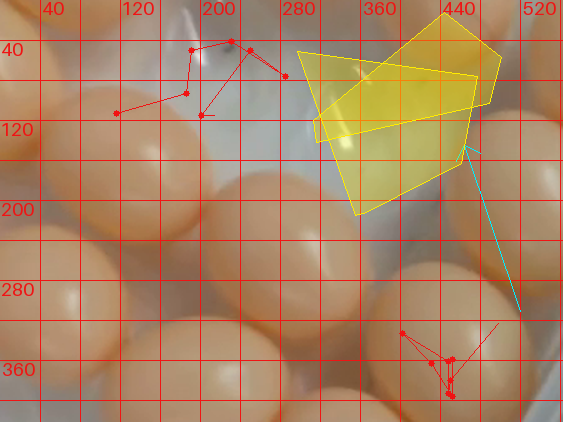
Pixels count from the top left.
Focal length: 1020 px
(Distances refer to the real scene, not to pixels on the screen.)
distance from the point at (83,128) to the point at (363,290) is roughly 95 millimeters
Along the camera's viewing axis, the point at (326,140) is 332 millimeters out.
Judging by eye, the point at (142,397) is 267 millimeters from the camera.
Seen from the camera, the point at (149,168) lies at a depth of 295 millimeters.
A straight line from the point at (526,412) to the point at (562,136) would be 79 millimeters long.
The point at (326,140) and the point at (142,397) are 110 millimeters apart.
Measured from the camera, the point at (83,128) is 304 millimeters away.
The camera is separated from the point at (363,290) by 282 millimeters.
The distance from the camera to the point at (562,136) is 285 millimeters.
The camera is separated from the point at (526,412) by 263 millimeters.
